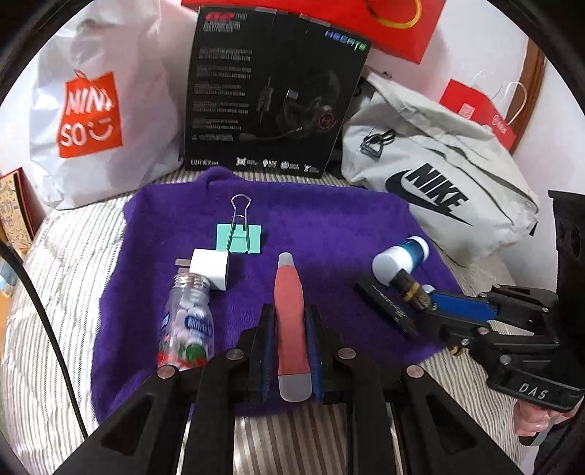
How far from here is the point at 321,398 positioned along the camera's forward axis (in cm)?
6.5

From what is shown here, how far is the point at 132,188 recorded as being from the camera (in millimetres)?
227

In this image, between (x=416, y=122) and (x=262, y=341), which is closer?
(x=262, y=341)

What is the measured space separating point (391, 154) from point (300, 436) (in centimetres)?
34.3

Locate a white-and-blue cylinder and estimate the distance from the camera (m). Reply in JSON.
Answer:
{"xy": [400, 261], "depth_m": 0.203}

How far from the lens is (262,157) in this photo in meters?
0.292

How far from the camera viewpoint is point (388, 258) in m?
0.207

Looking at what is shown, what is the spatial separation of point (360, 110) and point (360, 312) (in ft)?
0.867

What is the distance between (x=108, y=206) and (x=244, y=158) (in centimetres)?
19.6

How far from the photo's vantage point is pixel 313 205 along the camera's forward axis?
0.854ft

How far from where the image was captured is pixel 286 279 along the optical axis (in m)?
0.128

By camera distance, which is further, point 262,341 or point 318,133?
point 318,133

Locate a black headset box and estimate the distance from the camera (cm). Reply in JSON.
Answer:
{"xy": [271, 95], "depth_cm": 22.1}

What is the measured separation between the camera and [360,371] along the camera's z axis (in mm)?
68

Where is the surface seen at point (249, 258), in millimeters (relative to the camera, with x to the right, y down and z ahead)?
(-37, 5, 206)

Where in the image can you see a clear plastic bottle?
(188, 325)

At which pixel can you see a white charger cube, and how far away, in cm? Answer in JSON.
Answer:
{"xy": [210, 269], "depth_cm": 16.1}

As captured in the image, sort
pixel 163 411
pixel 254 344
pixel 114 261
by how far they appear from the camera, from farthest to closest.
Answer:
pixel 114 261, pixel 254 344, pixel 163 411

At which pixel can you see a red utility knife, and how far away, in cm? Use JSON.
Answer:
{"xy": [290, 311], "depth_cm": 11.7}

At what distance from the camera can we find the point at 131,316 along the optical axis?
0.127m

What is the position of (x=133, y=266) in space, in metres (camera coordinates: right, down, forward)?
(-0.125, 0.010, 0.149)

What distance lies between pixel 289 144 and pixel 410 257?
0.692ft

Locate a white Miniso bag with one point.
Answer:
(91,113)
